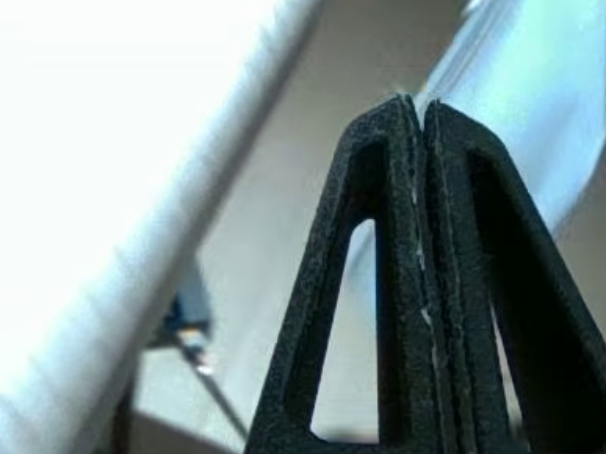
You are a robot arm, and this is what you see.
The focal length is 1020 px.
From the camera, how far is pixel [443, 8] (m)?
1.596 meters
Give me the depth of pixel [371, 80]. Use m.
1.475 meters
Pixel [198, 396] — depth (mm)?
1138 millimeters
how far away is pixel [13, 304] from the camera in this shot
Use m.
0.336 meters
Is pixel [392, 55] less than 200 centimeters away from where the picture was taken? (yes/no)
yes
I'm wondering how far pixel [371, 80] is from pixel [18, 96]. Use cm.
112.0 centimeters
